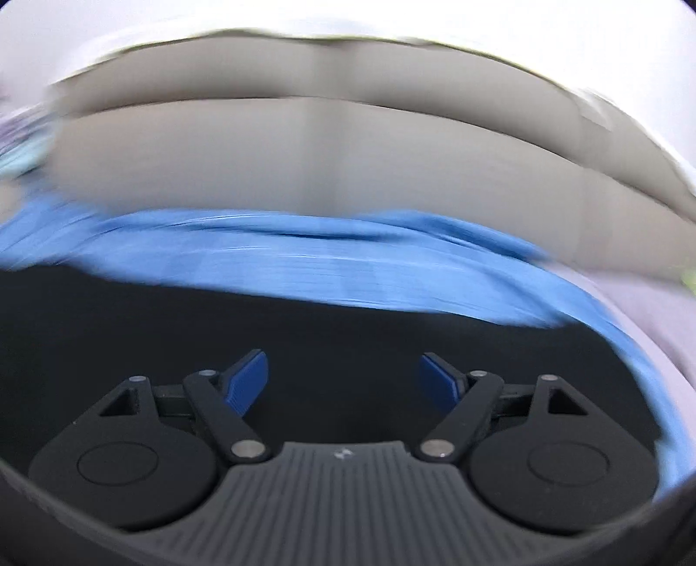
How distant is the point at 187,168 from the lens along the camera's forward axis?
0.490 metres

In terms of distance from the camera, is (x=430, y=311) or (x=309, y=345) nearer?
(x=309, y=345)

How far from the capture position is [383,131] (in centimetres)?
52.3

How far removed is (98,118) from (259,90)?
14.14 inches

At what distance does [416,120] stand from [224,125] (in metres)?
0.335

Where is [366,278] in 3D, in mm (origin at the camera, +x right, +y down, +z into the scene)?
(24, 2, 383)

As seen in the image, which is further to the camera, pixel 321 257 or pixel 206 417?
pixel 321 257

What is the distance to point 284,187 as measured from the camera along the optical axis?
526 mm

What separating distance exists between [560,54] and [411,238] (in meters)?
0.610

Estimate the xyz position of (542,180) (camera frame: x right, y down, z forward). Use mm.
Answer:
(381, -187, 533)

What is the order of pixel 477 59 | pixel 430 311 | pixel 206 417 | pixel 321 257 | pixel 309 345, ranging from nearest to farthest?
pixel 206 417 < pixel 309 345 < pixel 430 311 < pixel 321 257 < pixel 477 59

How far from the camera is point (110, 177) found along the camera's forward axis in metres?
0.476

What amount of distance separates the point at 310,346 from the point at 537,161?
564mm

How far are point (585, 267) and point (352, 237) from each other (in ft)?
1.761

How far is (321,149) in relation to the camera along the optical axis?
52.9cm

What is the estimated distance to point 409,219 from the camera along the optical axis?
0.530m

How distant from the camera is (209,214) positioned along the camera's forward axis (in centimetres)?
49.9

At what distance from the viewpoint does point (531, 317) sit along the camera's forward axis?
345 mm

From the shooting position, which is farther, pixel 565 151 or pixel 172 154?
pixel 565 151

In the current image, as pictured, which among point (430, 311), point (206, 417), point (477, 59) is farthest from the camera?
point (477, 59)

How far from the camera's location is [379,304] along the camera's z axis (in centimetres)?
33.2

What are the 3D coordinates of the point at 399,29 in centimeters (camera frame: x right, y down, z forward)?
(10.3, -47.0, 48.8)

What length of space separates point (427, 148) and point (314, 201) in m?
0.216
